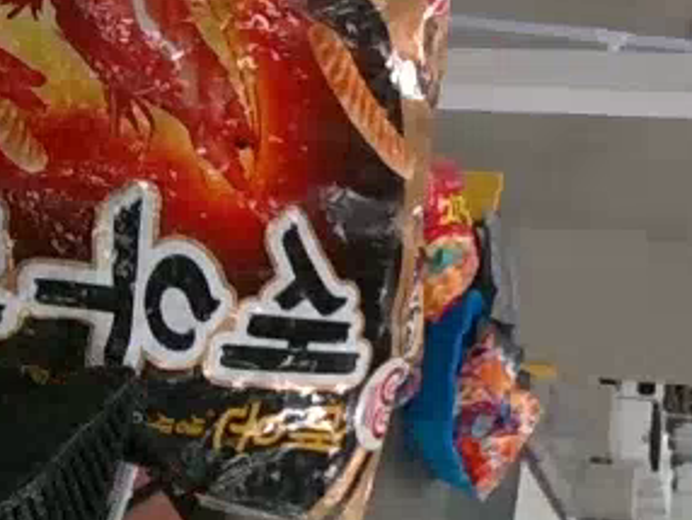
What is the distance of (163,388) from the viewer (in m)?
0.233

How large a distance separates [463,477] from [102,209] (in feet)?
4.237

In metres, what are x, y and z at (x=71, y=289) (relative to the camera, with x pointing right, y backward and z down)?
(-0.059, -0.223, 0.006)

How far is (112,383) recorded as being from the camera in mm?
171

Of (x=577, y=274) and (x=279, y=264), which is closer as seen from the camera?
(x=279, y=264)

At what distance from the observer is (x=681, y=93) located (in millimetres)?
276

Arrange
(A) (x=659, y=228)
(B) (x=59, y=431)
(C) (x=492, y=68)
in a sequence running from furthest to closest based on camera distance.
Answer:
1. (A) (x=659, y=228)
2. (C) (x=492, y=68)
3. (B) (x=59, y=431)

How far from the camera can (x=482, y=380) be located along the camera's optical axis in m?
1.394

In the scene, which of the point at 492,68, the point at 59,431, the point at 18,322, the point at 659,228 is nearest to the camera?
the point at 59,431

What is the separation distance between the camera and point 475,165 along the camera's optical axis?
5.266ft

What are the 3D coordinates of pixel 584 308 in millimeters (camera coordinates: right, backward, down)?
(453, -1796, 94)

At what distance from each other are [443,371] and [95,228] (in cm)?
115.7

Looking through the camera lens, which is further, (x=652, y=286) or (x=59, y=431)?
(x=652, y=286)

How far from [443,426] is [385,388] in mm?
1116

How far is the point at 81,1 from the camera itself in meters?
0.231

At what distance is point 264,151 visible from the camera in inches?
9.52

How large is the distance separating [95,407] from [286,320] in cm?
8.8

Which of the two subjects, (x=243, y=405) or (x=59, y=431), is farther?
(x=243, y=405)

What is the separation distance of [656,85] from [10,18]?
179mm

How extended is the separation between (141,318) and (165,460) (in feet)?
0.134

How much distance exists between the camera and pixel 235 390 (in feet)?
0.796

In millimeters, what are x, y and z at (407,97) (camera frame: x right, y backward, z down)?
(17, -266, -46)

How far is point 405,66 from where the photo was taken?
0.868ft
